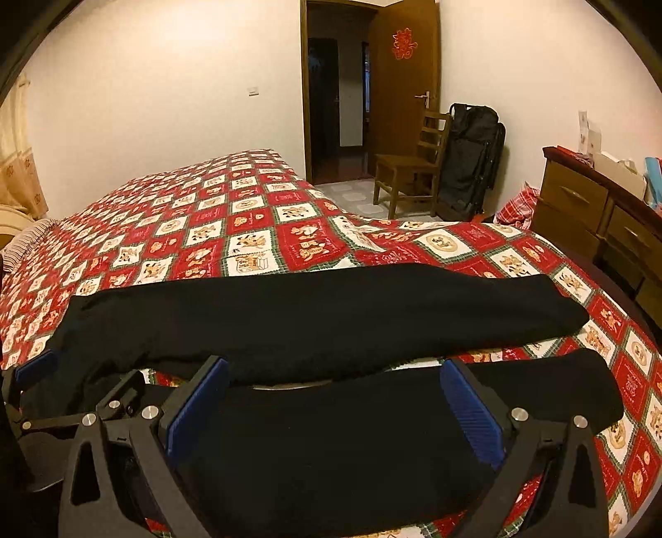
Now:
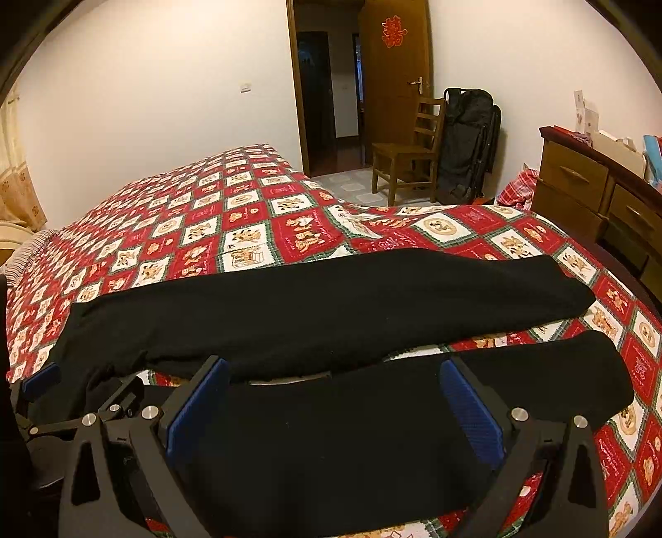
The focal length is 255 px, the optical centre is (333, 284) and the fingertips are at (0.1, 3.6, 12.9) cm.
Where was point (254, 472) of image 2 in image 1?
[254, 474]
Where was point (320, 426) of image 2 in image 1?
[321, 431]
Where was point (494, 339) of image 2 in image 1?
[490, 354]
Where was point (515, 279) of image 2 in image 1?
[513, 297]
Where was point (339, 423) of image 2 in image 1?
[339, 428]
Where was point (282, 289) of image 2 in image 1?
[286, 296]
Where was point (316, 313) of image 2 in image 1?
[320, 322]
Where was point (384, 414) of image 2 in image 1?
[384, 420]
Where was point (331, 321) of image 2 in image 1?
[334, 330]
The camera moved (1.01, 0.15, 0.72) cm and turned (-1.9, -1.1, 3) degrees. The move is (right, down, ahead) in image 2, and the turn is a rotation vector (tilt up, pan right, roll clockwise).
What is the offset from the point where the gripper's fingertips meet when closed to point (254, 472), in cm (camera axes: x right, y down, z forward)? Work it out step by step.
In image 1: (254, 474)
Lens distortion: too large to triangulate
Estimated depth: about 14.3 cm
Right of the camera: about -5.8 cm
Down from the camera: about 13.8 cm
From the fingertips = (right, down, depth) - fingertips = (-5.8, 13.8, 14.3) - (0.1, 3.6, 12.9) = (-5.9, 10.2, 1.4) cm
Between the fingers? no
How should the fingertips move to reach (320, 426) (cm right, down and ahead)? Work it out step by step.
In image 1: (321, 431)
Lens distortion: too large to triangulate
Estimated depth: about 17.1 cm
Right of the camera: about -1.0 cm
Down from the camera: about 10.7 cm
From the fingertips = (right, down, depth) - fingertips = (-1.0, 10.7, 17.1) - (0.1, 3.6, 12.9) = (-1.1, 7.1, 4.2) cm
Between the fingers? no
